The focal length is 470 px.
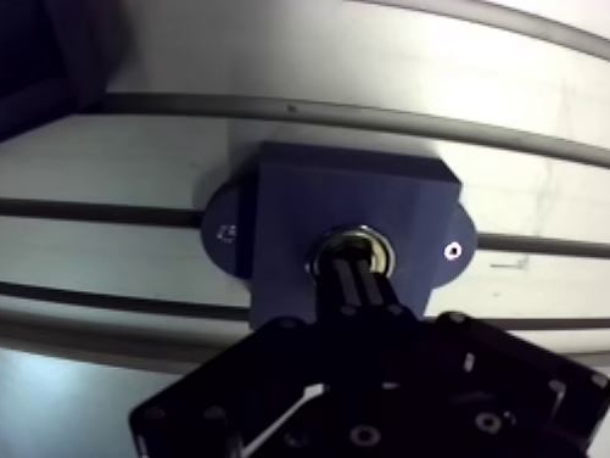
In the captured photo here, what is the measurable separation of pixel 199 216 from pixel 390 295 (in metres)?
0.091

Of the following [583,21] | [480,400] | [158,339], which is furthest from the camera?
[158,339]

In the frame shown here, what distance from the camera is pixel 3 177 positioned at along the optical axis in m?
0.179

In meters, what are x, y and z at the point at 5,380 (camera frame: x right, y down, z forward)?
(-0.177, 0.091, 0.226)

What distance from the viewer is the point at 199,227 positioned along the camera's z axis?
0.200m

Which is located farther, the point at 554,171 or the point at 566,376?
the point at 554,171

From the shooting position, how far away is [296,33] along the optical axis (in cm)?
16.0

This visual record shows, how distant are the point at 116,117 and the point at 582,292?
0.824 feet

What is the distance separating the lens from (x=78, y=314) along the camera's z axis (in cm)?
21.9

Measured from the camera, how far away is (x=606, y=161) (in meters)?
0.195

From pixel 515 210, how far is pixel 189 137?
0.482 ft

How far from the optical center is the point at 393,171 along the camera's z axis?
167 mm

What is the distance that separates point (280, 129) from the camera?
0.583 ft

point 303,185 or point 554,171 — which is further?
point 554,171

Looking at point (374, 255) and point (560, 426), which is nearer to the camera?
point (560, 426)

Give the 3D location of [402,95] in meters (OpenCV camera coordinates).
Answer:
(0.038, -0.051, 0.173)

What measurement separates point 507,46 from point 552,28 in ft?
0.089

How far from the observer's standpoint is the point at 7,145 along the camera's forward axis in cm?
17.2

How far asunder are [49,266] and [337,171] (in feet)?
0.481

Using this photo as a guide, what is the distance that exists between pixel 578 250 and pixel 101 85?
237 mm

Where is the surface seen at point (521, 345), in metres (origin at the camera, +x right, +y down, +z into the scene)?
(0.062, 0.033, 0.120)

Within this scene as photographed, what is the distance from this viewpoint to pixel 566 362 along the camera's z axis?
11.2 cm

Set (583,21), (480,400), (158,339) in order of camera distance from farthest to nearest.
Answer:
(158,339) → (583,21) → (480,400)
